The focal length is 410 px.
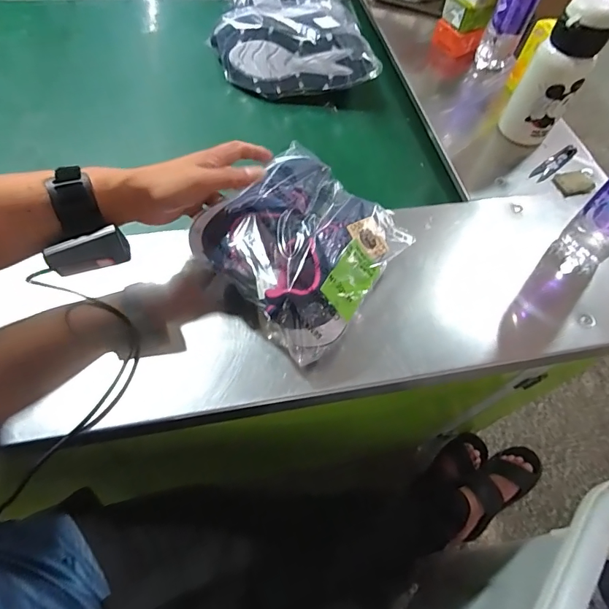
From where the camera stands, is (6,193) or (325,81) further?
(325,81)

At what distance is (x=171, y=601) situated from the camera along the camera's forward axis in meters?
0.39

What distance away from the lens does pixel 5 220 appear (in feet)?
1.16

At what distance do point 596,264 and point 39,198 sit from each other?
641 mm

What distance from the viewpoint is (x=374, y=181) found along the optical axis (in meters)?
0.68

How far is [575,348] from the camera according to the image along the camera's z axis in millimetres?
479

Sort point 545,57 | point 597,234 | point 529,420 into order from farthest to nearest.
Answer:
point 529,420 > point 545,57 > point 597,234

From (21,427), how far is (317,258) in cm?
32.3

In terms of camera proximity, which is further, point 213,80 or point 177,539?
point 213,80

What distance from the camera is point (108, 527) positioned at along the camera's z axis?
434 mm

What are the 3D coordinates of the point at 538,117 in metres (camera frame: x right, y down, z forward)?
(0.356, -0.284, 0.625)

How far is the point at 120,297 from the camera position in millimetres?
478

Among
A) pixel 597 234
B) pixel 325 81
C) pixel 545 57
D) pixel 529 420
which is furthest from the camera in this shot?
pixel 529 420

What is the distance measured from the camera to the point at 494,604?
23.05 inches

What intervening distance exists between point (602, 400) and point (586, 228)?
3.142ft

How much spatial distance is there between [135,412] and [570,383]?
1.27 m

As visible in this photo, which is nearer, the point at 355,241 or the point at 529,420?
the point at 355,241

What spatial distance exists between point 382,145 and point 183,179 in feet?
1.37

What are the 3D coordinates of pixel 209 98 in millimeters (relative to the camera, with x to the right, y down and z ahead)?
(-171, -371, 742)

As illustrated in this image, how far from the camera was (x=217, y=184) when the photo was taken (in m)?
0.41

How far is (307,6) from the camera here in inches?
29.37

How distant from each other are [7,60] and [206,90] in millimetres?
354

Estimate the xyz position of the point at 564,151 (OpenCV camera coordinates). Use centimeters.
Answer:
(41.6, -24.5, 65.8)
